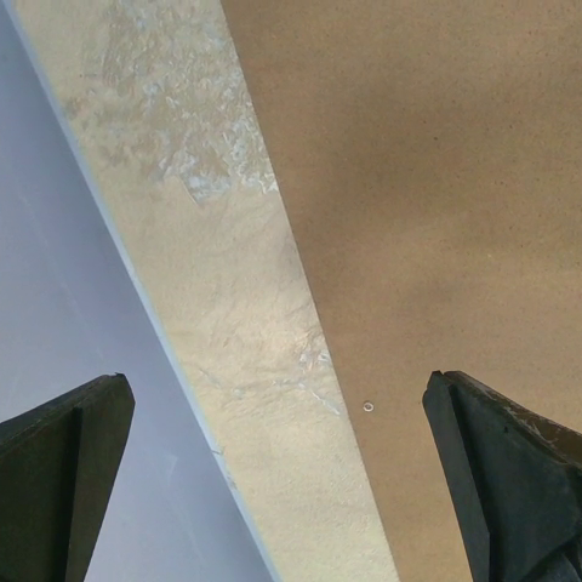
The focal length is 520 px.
What is the projected distance from the fingertips to the backing board at <563, 206> along the approach direction?
Answer:
0.059 meters
Please report the left/right offset of the backing board at <563, 206> from the gripper.
Answer:
0.094 meters right
